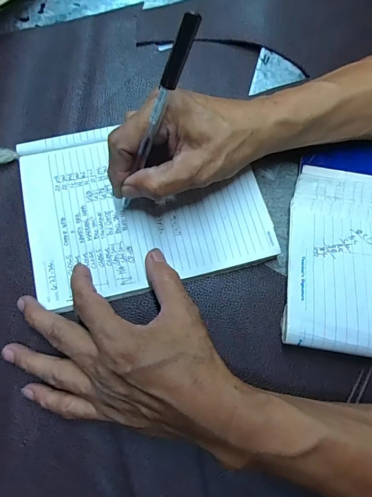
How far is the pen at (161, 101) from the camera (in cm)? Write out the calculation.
Edge pixels: (194, 13), (135, 172)
Actual span across the view ≈ 11.5 cm
Span in the image = √((194 - 135)² + (172 - 13)²) = 170 px
Focal length ≈ 330 px
Distance from the camera = focal length · actual span / span in the image = 330 · 11.5 / 170 = 22.3 cm
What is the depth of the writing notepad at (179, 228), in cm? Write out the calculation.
Edge pixels: (27, 232), (258, 186)
Actual span across the view ≈ 20.2 cm
Span in the image = √((258 - 27)² + (232 - 186)²) = 236 px
Distance from the camera = focal length · actual span / span in the image = 330 · 20.2 / 236 = 28.2 cm
